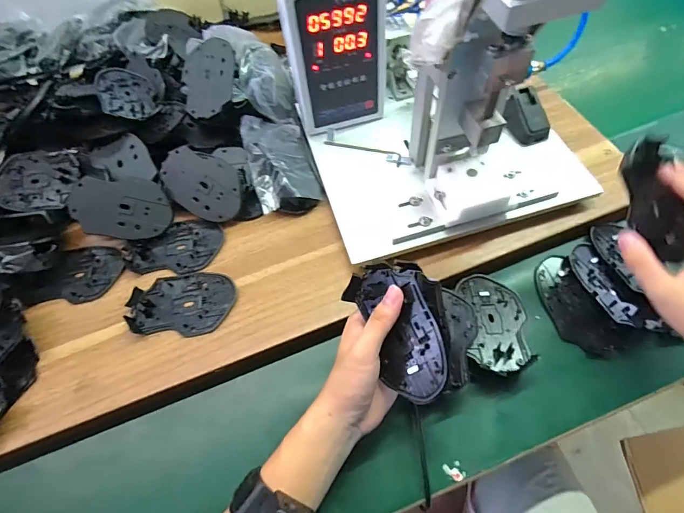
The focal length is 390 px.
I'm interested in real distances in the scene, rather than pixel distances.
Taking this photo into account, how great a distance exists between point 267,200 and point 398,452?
12.49 inches

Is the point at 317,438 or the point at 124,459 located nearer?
the point at 317,438

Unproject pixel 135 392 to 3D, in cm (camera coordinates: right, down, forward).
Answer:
(-21.0, 13.8, 39.6)

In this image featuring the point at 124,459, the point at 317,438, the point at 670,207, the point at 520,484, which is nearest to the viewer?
the point at 317,438

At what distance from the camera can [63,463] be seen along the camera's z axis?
38.7 cm

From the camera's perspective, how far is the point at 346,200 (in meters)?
0.466

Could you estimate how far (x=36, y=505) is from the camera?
0.374 metres

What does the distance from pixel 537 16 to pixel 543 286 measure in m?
0.293

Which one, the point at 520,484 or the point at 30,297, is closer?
the point at 30,297

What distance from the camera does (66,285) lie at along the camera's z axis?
1.487 ft

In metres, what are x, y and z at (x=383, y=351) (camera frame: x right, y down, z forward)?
(0.035, 0.081, 0.333)

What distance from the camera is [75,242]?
1.605ft

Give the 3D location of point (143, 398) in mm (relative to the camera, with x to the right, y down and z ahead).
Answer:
(-200, 143, 393)

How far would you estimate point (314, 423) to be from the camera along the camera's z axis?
1.069 feet

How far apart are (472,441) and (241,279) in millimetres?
296

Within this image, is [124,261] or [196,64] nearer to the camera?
[124,261]

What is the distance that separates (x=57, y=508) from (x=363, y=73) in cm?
56.4

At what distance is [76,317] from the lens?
0.435 m

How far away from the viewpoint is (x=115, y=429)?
39.8cm

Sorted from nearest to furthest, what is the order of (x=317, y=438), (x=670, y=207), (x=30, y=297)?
(x=317, y=438) < (x=670, y=207) < (x=30, y=297)

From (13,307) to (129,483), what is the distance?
225mm

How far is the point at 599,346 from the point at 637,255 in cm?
12.4

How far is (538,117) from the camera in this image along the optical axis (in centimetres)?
48.2
